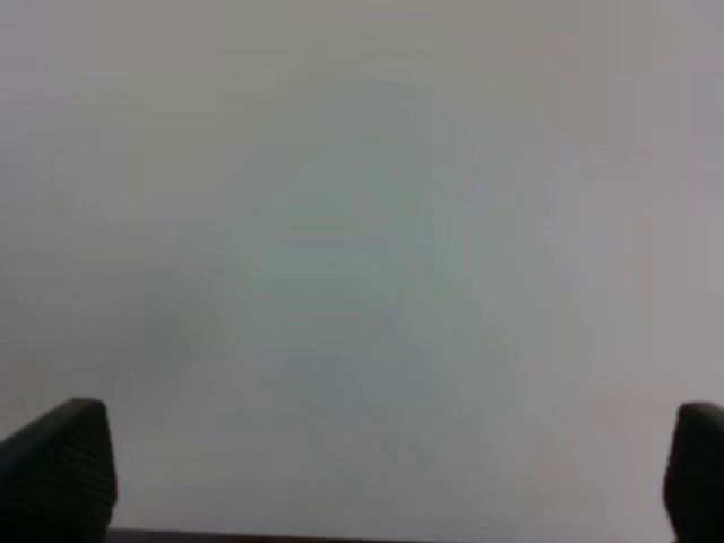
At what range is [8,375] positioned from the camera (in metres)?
0.390

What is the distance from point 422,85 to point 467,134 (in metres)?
0.041

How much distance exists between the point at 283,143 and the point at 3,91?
17.5cm

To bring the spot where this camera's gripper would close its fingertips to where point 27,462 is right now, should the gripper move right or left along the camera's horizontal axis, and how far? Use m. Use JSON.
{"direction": "left", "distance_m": 0.051}

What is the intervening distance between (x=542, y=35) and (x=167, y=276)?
0.265 m

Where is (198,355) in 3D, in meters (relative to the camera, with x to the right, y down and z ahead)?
(-0.095, 0.045, 0.387)

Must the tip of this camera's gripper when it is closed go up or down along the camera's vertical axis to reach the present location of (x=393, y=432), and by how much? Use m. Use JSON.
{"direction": "down", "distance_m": 0.055}

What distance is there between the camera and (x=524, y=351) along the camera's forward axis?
37.8 cm

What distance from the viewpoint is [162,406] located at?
381 mm

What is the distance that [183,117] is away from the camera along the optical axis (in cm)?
41.5

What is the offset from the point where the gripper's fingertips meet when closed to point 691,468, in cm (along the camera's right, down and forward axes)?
(5.1, 0.2, -0.8)

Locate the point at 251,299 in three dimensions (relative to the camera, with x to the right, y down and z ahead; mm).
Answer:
(-66, 14, 392)

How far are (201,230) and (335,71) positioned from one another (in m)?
0.125

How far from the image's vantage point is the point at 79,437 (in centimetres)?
10.9

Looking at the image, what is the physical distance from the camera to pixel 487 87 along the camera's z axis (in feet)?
1.350

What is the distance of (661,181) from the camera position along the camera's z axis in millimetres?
394

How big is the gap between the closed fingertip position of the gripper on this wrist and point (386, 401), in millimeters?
255

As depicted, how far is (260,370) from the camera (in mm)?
383

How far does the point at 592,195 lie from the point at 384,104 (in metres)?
0.132

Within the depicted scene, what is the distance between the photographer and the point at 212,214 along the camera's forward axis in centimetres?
40.3

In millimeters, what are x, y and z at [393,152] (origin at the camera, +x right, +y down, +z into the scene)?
(15, -73, 406)
